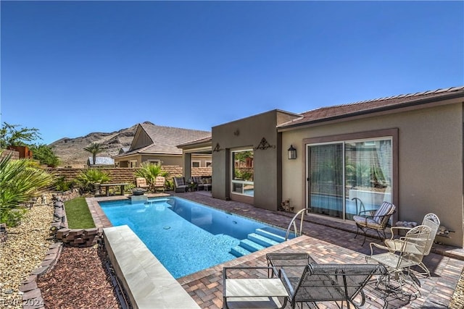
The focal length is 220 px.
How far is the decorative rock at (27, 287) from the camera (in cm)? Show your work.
Edges: (20, 289), (37, 284)
Real size ≈ 29.7 cm
Apparent size = sqrt((37 - 20)^2 + (289 - 284)^2) = 18 px
Distance from the camera = focal length * real size / apparent size = 220 * 29.7 / 18 = 363.0 cm
